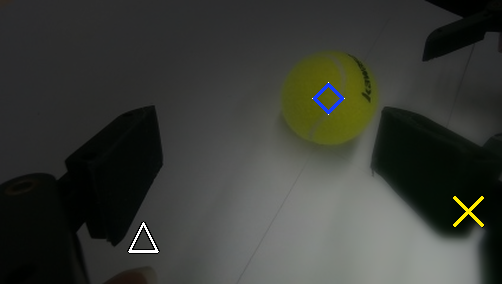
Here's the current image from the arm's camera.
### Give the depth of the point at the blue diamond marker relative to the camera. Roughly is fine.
Roughly 16 cm

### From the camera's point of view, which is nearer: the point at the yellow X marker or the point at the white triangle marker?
The point at the yellow X marker

